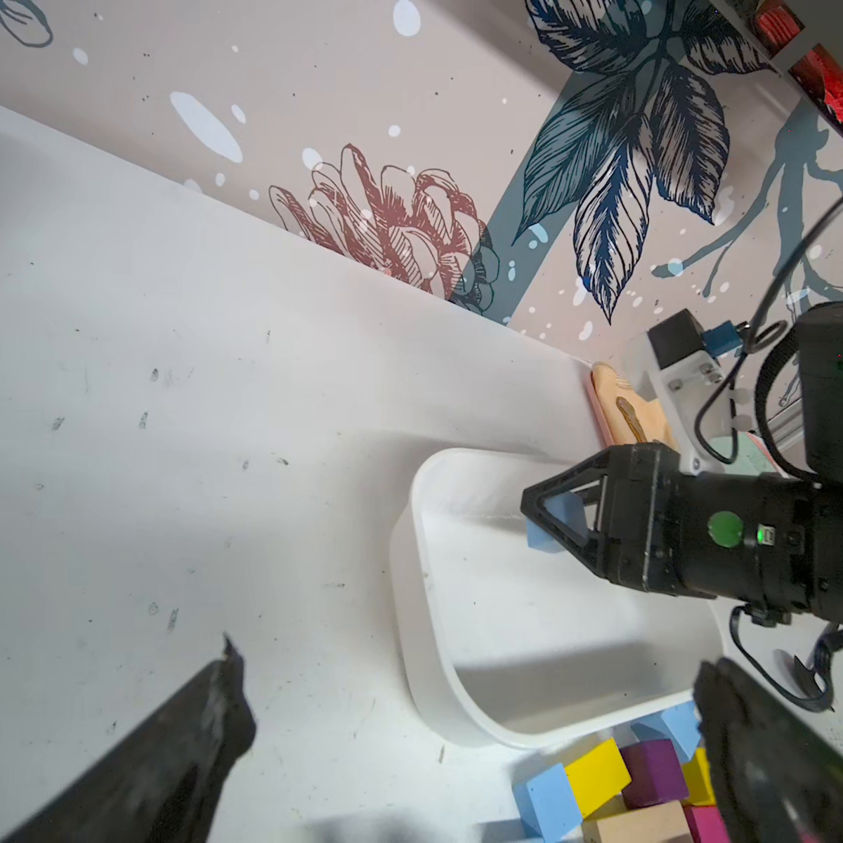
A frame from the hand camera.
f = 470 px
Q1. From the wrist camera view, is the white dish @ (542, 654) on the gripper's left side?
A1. no

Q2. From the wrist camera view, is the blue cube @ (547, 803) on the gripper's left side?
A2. no

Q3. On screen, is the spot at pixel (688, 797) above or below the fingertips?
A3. The spot at pixel (688, 797) appears below the fingertips in the picture.

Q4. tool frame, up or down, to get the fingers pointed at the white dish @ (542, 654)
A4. Move the gripper down.

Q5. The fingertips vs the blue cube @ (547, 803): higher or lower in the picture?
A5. In the picture, the fingertips appear higher than the blue cube @ (547, 803).

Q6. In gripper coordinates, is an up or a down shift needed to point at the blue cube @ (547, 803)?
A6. It's down.

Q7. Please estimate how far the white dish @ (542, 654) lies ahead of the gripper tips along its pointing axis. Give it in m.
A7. 0.16 m in the pointing direction.

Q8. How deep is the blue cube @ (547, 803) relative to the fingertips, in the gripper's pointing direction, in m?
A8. It's 0.08 m.

